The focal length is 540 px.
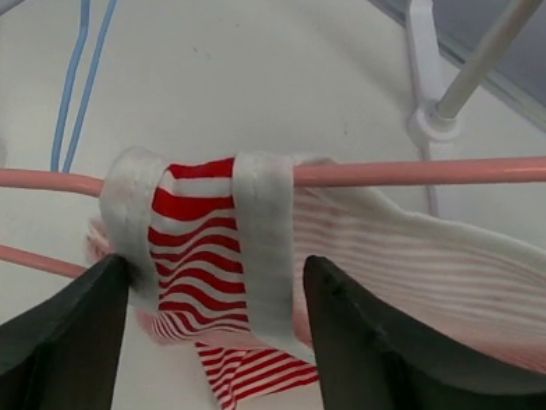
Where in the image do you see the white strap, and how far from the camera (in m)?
(266,239), 0.143 m

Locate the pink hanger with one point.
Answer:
[477, 172]

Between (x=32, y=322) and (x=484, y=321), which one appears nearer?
(x=32, y=322)

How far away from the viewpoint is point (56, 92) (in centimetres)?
61.4

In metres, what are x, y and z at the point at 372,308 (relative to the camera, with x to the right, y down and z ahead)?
(0.019, 0.020, 0.106)

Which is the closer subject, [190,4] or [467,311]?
[467,311]

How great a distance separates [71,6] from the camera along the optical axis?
66.4cm

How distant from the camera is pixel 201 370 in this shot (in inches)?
20.33

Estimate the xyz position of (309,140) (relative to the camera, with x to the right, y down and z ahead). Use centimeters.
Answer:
(4.1, -7.5, 63.4)

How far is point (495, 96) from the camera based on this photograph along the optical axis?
0.695 m

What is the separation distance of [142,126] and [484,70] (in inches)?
14.25

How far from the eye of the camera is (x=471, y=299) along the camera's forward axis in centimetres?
17.6

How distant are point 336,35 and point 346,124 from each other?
0.436ft

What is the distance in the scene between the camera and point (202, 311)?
163mm

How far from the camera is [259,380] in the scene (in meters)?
0.512

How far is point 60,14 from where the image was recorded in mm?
657

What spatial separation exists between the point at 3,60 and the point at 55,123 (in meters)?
0.111

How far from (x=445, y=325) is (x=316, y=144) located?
46.4 centimetres

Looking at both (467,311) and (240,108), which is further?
(240,108)
